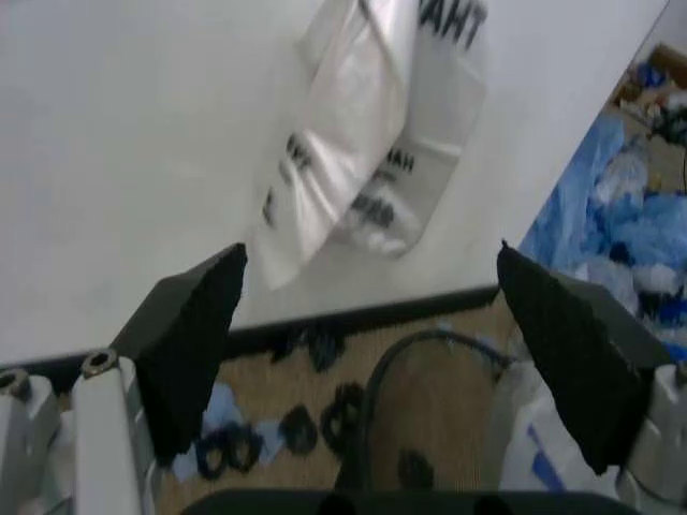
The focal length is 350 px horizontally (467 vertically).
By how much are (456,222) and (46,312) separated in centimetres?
61.3

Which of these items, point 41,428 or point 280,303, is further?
point 280,303

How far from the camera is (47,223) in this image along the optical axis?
354 mm

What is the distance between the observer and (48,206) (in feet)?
1.133

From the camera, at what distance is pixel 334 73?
352 mm

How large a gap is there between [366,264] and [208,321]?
502 millimetres

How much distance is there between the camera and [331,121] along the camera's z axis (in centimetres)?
37.2

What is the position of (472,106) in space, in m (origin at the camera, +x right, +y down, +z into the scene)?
(0.164, -0.143, 0.440)

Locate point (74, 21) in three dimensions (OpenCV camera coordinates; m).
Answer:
(-0.219, -0.144, 0.282)

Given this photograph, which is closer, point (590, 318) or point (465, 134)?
point (590, 318)

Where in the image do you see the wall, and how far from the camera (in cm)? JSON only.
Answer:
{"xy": [129, 129], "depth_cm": 33.8}

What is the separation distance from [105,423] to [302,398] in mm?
532

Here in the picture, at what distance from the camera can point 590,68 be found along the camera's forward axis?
0.574 meters

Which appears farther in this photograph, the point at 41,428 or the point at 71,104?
the point at 71,104

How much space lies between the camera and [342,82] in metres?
0.353

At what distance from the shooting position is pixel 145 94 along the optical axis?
0.329 metres

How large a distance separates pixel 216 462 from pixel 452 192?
477mm

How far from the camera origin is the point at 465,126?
452 mm
